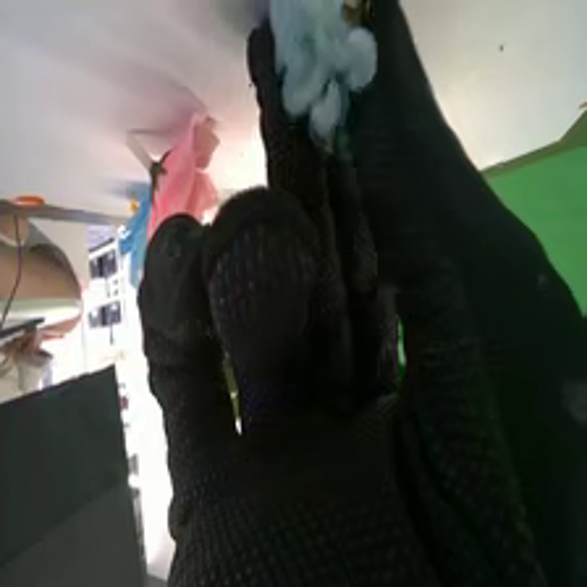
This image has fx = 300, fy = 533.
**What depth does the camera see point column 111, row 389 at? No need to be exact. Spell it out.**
Seventy-four centimetres.

